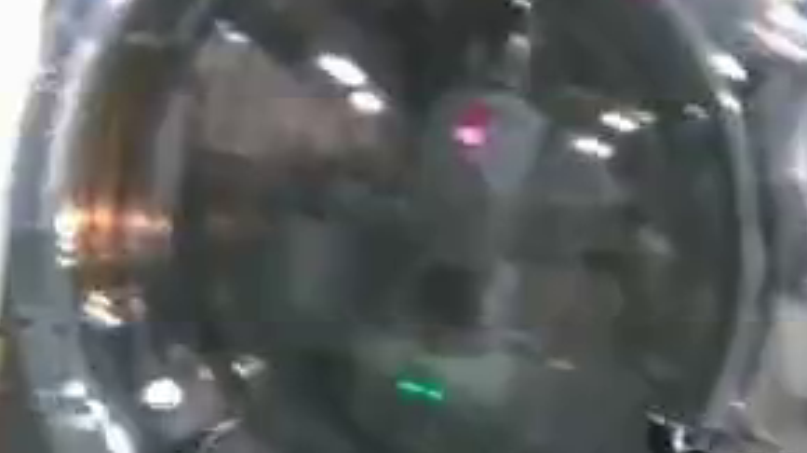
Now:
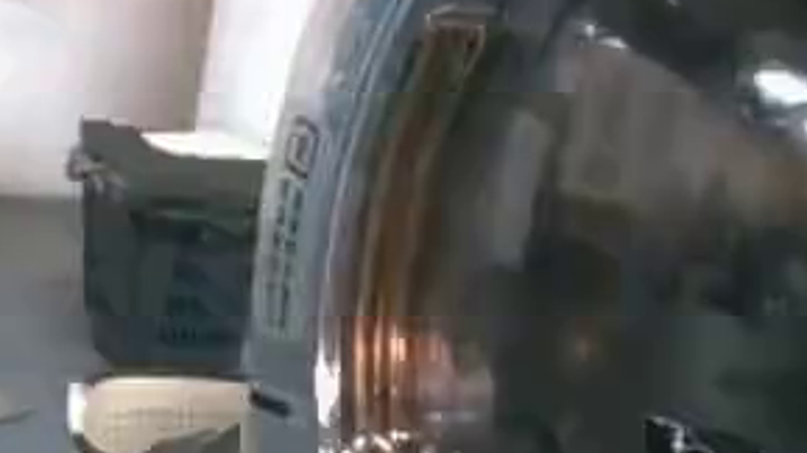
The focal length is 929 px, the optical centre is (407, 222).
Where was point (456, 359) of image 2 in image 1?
[148, 252]
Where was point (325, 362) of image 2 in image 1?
[68, 253]
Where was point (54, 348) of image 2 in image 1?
out of view
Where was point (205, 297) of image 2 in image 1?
out of view
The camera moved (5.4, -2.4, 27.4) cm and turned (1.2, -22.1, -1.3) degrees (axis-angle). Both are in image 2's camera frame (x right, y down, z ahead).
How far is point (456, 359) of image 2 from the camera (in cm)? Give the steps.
In image 1: (148, 252)
Lens distortion: small
With the camera's turn undone = (148, 252) rotated by (-1.2, 22.1, 1.3) degrees = (512, 269)
Disparity in y = 269 − 359 = -90 px
Pixels from centre = 269 − 222 = 47 px
Depth = (focal length × move down − pixels from centre × move ahead) / disparity = (929 × (-2.4) − 47 × 27.4) / (-90) = (-2229.6 − 1287.8) / (-90) = -3517.4 / (-90) = 39.1 cm
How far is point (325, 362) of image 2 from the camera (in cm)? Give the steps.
In image 1: (68, 253)
Lens distortion: small
With the camera's turn undone = (68, 253) rotated by (-1.2, 22.1, 1.3) degrees = (439, 267)
Disparity in x = 439 − 325 = 114 px
Pixels from centre = 439 − 407 = 32 px
Depth = (focal length × move right − pixels from centre × move ahead) / disparity = (929 × 5.4 − 32 × 27.4) / 114 = (5016.6 − 876.8) / 114 = 4139.8 / 114 = 36.3 cm
